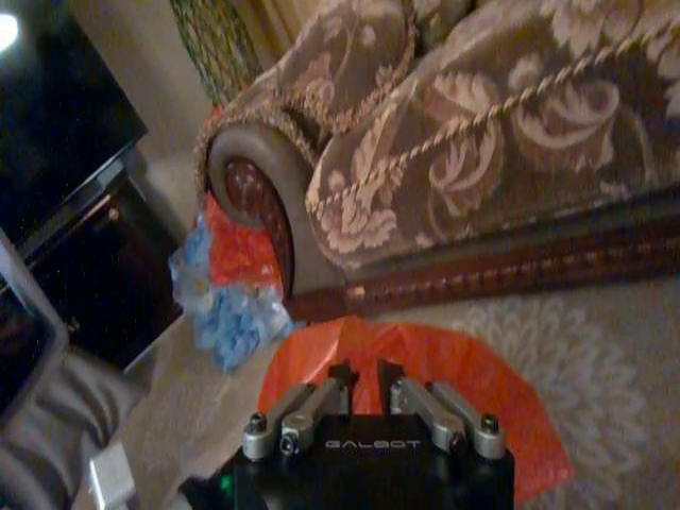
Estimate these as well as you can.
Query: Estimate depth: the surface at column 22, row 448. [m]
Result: 1.272 meters
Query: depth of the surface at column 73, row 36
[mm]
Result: 1720 millimeters
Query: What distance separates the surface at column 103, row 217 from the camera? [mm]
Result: 1860 millimeters
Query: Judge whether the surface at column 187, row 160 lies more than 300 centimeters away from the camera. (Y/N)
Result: N
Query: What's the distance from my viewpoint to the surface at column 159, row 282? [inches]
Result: 78.8 inches
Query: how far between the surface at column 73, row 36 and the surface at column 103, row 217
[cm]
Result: 68.4 centimeters
